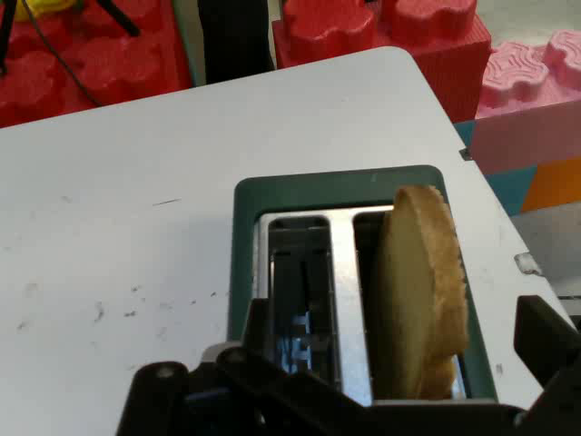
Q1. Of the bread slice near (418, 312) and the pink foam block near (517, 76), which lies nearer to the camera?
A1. The bread slice.

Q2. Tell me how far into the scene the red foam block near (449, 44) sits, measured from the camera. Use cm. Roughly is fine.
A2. 81 cm.

